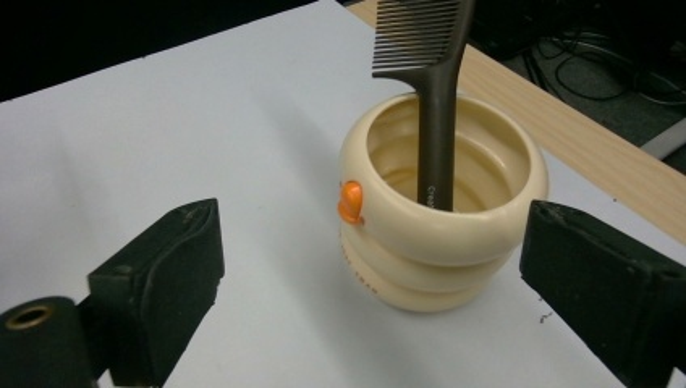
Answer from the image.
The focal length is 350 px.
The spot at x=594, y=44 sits 1.479 meters from the camera.
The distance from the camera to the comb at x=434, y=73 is 0.175 meters.
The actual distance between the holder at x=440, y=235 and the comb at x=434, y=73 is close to 0.083 meters.
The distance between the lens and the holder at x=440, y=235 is 0.146 meters.
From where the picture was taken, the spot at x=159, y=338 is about 0.063 meters away.
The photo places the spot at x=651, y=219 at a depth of 0.281 meters.
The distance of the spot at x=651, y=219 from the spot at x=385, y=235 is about 0.263 meters.
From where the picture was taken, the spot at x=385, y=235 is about 0.152 meters away.
